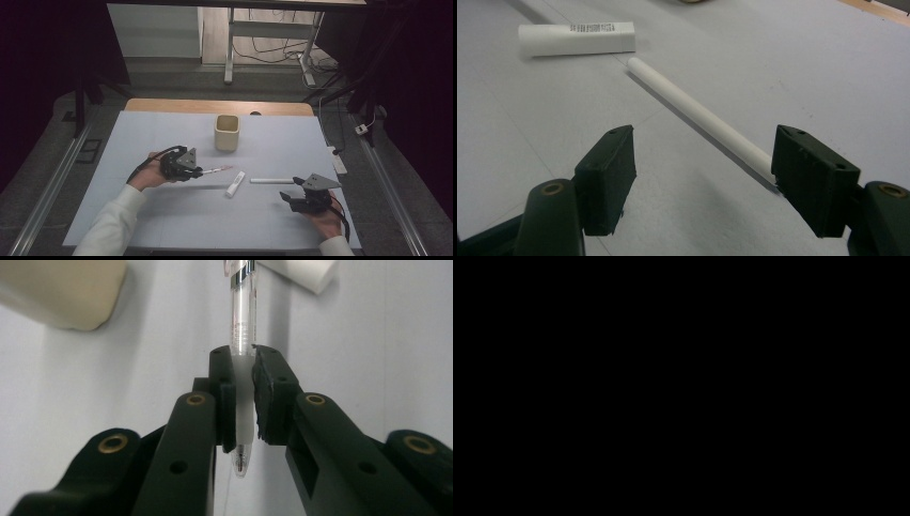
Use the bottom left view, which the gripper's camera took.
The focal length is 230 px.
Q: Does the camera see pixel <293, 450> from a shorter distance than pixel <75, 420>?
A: Yes.
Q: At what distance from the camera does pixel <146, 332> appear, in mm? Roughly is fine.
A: 192 mm.
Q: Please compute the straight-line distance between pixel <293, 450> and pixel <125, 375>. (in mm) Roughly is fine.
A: 151 mm.
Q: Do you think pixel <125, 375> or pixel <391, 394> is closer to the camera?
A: Pixel <391, 394>.
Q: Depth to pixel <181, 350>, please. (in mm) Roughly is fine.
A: 183 mm.
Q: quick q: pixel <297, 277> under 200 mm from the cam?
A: Yes.
